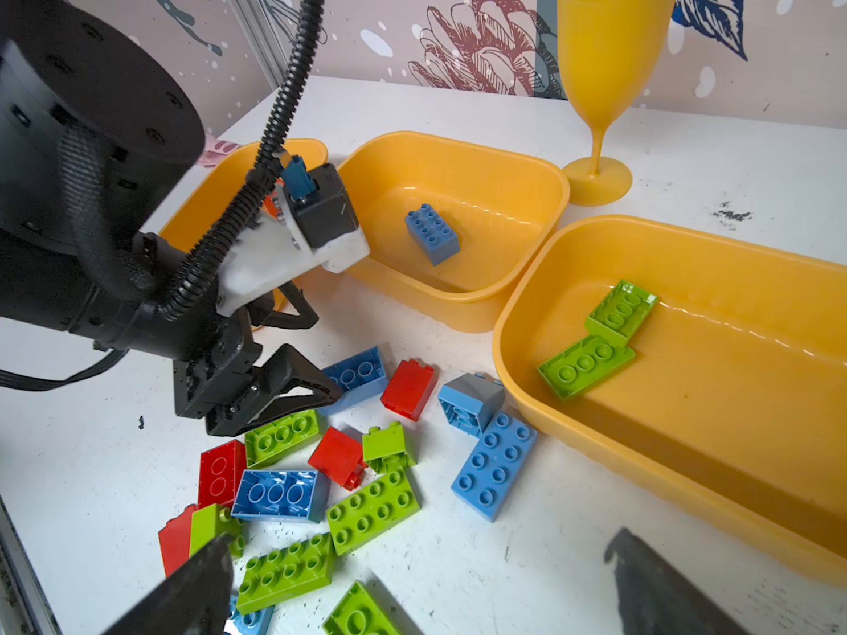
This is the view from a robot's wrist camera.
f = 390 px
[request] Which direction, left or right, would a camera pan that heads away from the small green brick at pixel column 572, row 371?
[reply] left
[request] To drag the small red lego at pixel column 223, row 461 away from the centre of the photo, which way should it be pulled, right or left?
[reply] left
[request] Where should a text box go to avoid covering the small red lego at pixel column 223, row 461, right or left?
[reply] right
